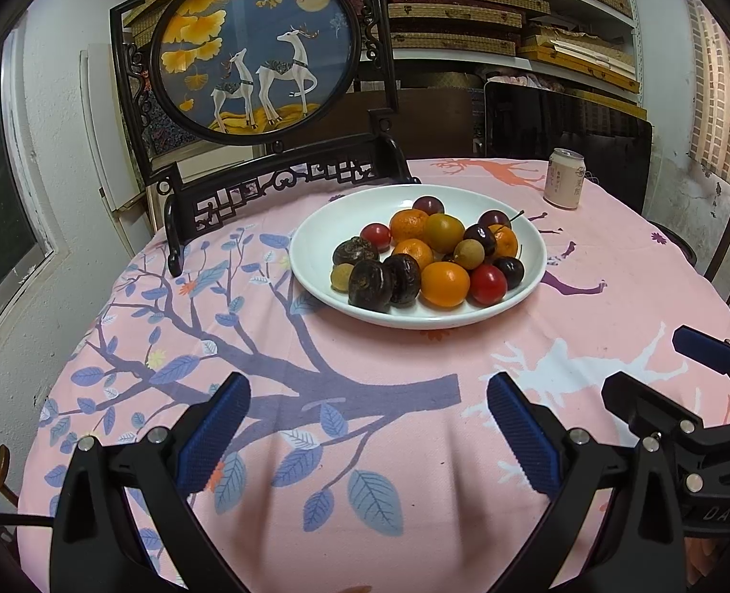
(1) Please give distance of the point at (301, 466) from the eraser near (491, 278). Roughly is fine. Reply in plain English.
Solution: This photo doesn't show any eraser.
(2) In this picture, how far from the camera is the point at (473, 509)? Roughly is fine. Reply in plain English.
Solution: Roughly 124 mm.
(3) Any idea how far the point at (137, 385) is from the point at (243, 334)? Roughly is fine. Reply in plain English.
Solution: It comes to 122 mm.
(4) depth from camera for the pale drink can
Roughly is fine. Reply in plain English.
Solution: It's roughly 347 mm from the lens.
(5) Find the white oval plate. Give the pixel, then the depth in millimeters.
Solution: (319, 236), 319 mm
